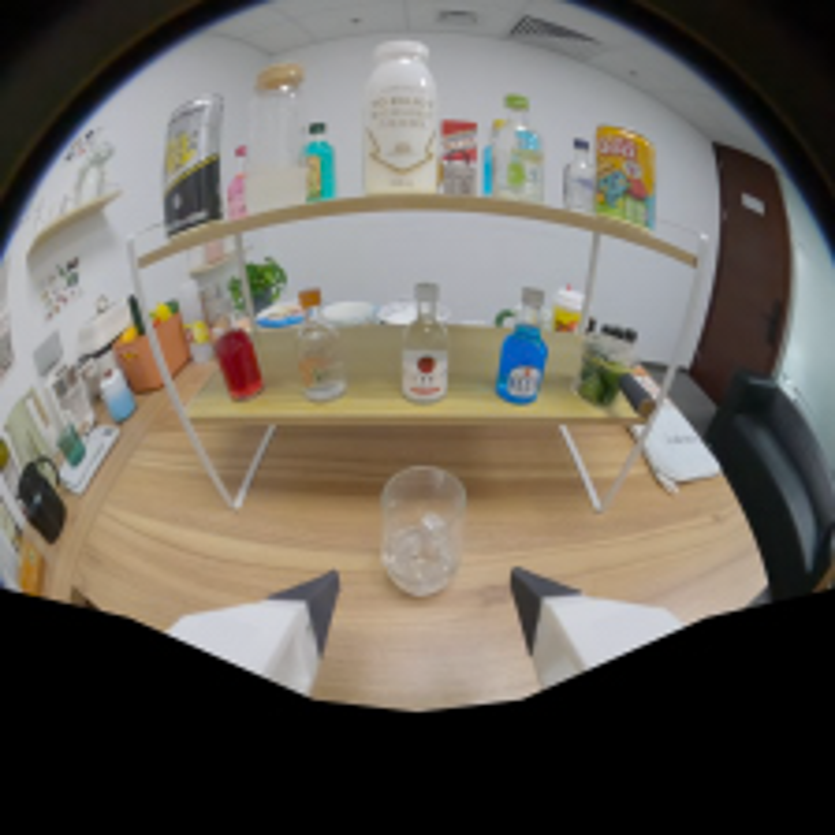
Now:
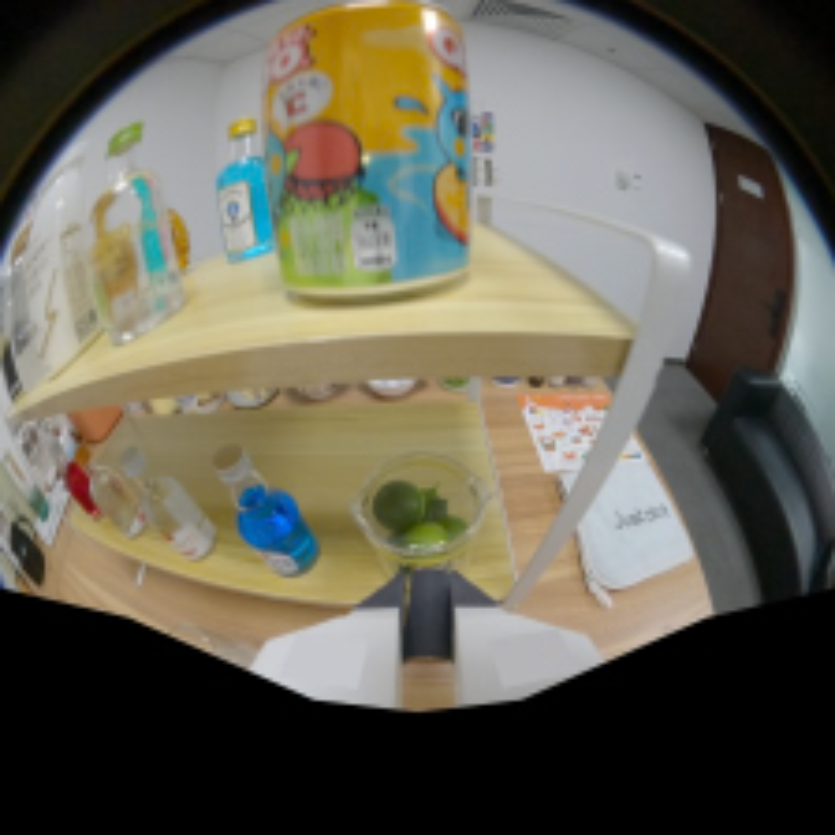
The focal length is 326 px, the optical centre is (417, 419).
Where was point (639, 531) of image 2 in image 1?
[682, 447]
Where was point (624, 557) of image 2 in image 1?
[677, 460]
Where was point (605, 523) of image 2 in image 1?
[660, 441]
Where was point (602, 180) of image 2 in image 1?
hidden
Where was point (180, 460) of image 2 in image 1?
[361, 351]
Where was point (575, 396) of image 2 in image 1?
hidden
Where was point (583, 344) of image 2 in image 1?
[687, 253]
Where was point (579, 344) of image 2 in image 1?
[686, 253]
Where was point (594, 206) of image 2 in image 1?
hidden
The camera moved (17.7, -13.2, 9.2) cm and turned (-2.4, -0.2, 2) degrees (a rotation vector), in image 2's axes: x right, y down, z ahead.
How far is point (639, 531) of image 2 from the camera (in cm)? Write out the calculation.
Same point in image 1: (682, 447)
Lens distortion: too large to triangulate
Estimated depth: about 33.5 cm
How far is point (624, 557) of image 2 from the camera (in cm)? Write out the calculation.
Same point in image 1: (677, 460)
Lens distortion: too large to triangulate
Estimated depth: about 31.1 cm
